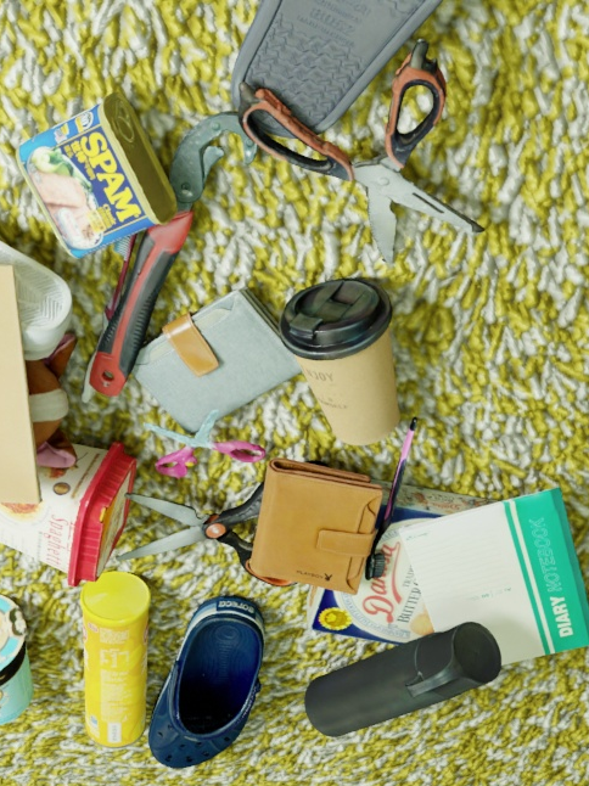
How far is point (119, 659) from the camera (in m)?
1.16
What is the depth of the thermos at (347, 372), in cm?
93.1
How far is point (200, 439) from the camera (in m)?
1.01
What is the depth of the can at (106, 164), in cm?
84.9
